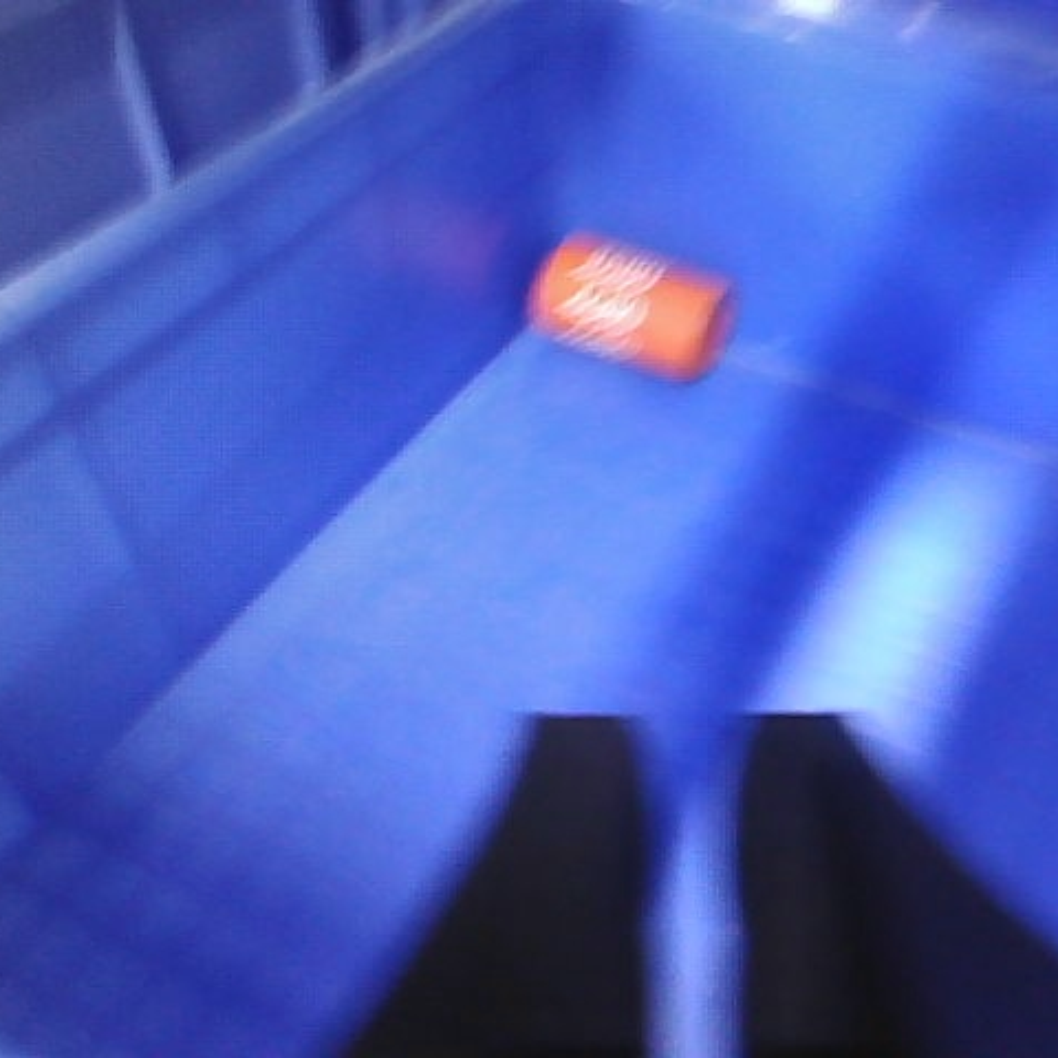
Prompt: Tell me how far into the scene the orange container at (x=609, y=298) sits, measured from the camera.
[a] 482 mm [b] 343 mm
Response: a

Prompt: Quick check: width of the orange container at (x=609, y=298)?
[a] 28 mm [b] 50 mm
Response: b

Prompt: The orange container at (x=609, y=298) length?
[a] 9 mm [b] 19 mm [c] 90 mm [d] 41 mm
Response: c

